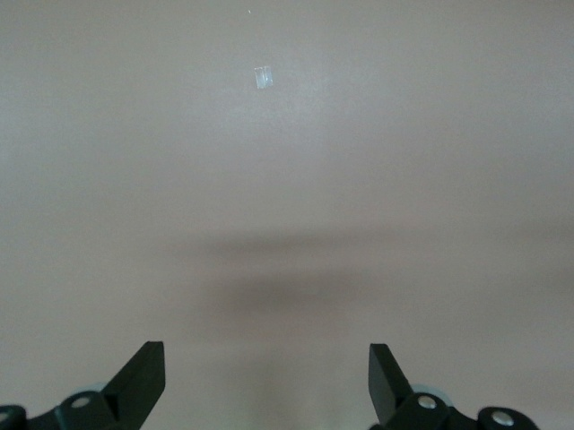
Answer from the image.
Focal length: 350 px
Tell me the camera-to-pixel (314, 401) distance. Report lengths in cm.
The camera is 62.8 centimeters from pixel (314, 401).
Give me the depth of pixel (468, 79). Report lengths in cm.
About 51.5 centimeters from the camera.
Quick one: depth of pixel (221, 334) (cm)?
Approximately 60.1 centimeters.
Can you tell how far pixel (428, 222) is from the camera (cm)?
Pixel (428, 222) sits about 56.1 centimeters away.
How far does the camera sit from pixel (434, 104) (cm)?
It's roughly 52.3 centimeters from the lens.
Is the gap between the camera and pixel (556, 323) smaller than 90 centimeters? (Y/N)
Y
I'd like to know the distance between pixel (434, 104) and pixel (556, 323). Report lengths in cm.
Looks like 43.5 centimeters.
